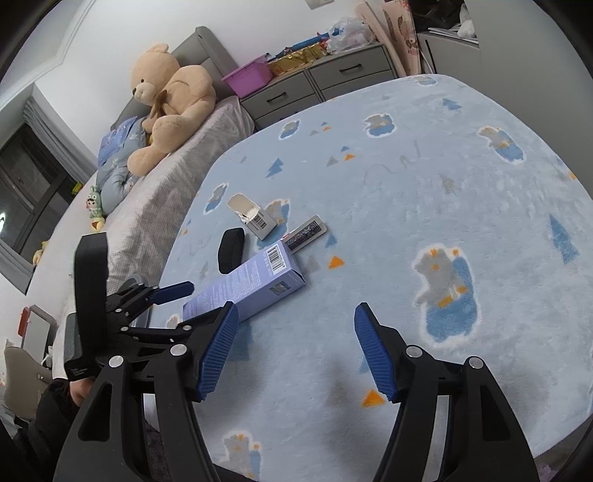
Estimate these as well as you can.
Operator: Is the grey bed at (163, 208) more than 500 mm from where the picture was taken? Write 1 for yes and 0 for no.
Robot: 1
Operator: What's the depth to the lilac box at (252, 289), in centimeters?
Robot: Maybe 21.0 cm.
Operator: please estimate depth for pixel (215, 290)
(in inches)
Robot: The depth is 9.2 in.
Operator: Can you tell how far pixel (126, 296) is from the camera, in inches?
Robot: 7.9 in.
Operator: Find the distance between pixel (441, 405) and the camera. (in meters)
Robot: 0.105 m, roughly.
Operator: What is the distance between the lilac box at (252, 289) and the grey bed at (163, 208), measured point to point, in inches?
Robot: It's about 26.5 in.
